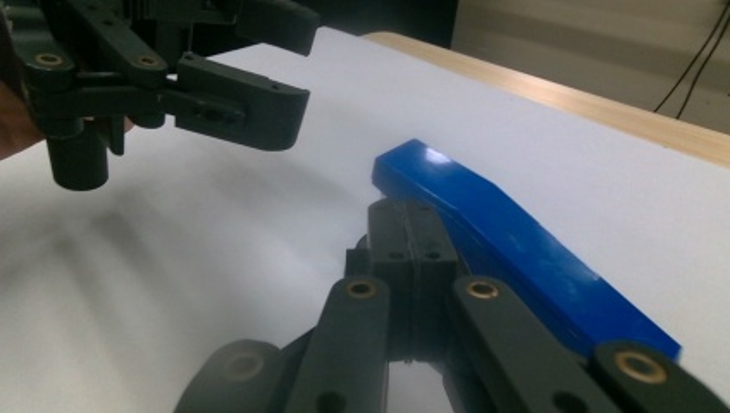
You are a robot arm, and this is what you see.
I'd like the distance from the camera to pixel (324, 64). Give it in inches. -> Roughly 15.0 inches
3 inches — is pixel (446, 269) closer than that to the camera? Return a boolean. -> True
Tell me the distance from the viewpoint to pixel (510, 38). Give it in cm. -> Roughly 132.3 centimeters
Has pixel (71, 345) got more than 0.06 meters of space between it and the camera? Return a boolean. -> True
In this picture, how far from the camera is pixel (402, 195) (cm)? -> Roughly 13.7 centimeters
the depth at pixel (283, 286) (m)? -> Roughly 0.169 meters
